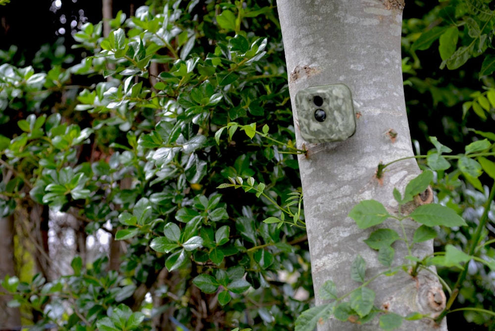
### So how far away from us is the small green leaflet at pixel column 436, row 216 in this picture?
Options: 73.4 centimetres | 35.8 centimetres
73.4 centimetres

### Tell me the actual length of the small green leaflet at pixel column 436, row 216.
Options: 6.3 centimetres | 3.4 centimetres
6.3 centimetres

